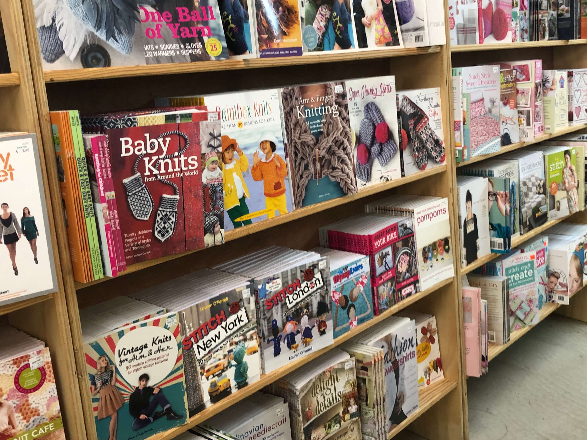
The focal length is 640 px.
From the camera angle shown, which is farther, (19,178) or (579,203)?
(579,203)

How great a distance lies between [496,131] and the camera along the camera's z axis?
8.80 feet

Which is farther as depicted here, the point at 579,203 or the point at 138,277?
the point at 579,203

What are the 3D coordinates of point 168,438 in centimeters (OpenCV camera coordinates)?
(-32, 55, 163)

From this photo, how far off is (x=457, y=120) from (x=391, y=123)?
43cm

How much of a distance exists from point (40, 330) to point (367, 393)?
119 cm

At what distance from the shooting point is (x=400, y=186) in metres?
2.60

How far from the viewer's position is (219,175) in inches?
62.7

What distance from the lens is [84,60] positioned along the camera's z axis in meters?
1.37

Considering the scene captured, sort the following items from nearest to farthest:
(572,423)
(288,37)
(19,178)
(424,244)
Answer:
(19,178), (288,37), (424,244), (572,423)

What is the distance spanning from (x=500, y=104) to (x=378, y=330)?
1118mm

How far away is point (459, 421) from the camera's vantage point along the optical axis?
2.68m

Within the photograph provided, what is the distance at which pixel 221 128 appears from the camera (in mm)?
1646

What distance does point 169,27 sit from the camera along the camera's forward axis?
1510mm

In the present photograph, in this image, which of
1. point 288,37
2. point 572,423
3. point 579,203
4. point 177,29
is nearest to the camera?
point 177,29

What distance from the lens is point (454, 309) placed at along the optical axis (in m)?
2.60

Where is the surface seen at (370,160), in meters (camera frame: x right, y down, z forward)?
(0.26, -0.20, 2.11)

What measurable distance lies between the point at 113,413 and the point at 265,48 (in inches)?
40.0

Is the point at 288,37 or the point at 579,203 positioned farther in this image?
the point at 579,203

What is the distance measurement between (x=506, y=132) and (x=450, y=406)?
120 cm

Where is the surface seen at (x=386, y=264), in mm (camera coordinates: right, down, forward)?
(330, 156, 2258)

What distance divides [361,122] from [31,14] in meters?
1.10

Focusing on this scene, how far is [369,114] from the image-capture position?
6.86ft
